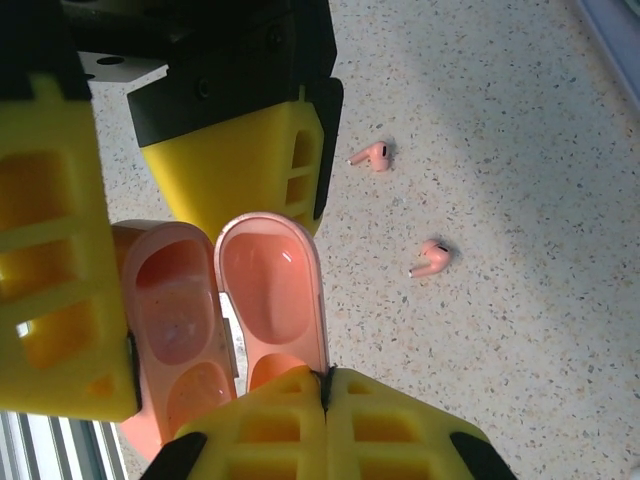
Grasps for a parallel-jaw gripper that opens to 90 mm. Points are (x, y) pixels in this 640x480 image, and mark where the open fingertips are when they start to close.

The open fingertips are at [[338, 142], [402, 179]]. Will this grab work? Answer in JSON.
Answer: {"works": false, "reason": "slips"}

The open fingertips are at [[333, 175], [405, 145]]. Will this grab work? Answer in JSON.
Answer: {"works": true}

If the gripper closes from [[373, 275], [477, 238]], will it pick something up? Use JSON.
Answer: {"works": false, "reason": "blocked"}

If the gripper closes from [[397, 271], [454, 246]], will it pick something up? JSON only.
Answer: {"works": true}

